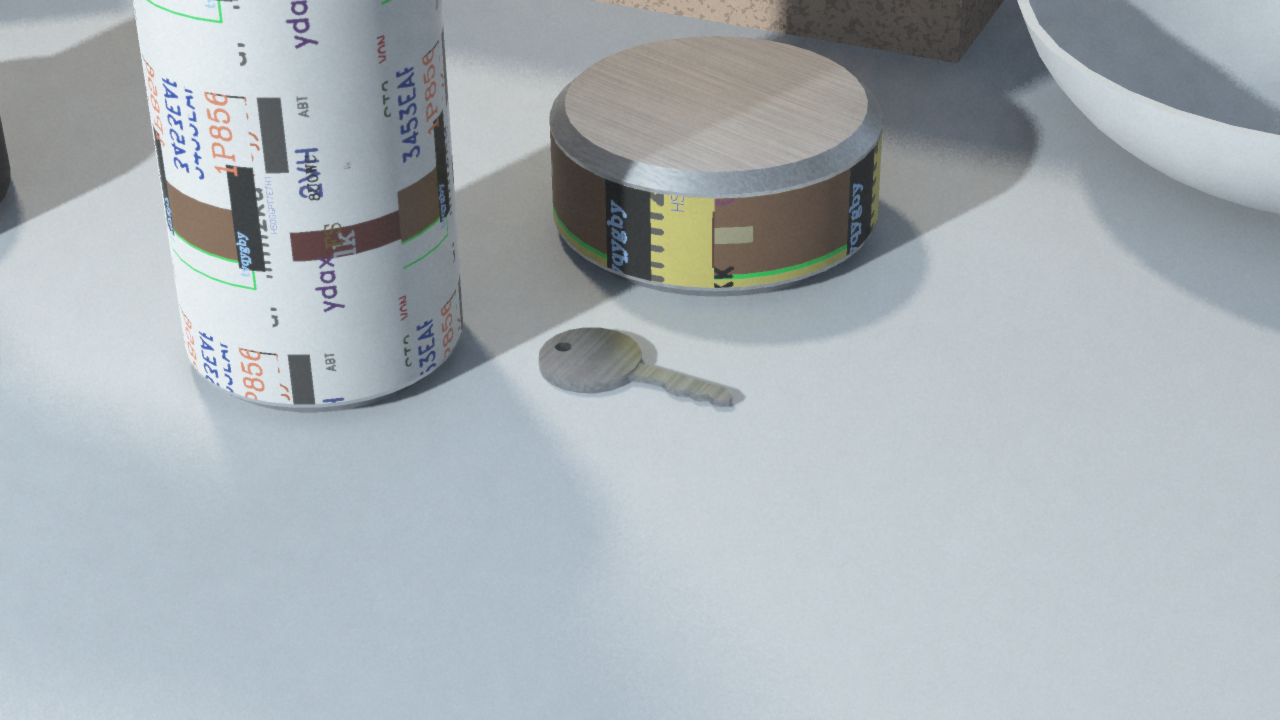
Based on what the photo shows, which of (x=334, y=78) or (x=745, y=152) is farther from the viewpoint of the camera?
(x=745, y=152)

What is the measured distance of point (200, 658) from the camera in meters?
0.427

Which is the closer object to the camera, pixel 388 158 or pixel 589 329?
pixel 388 158

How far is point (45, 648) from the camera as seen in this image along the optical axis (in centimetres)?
43.0

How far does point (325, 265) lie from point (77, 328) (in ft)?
0.296

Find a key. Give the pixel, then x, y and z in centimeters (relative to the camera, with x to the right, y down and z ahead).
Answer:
(613, 366), at (-0.6, 0.2, 50.7)

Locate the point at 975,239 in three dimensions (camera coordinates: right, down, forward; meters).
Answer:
(0.087, -0.031, 0.560)

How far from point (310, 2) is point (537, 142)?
6.84 inches

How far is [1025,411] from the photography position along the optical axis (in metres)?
0.495

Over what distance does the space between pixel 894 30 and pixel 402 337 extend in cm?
22.6

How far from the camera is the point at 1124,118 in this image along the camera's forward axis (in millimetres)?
539

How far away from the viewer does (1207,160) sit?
530mm

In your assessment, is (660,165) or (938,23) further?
(938,23)

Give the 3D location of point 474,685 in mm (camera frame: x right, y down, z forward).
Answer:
(-32, 63, 419)

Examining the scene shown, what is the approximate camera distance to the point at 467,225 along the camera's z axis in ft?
1.868

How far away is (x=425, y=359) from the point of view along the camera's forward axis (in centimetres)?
50.0

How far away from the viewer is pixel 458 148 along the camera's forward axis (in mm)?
606
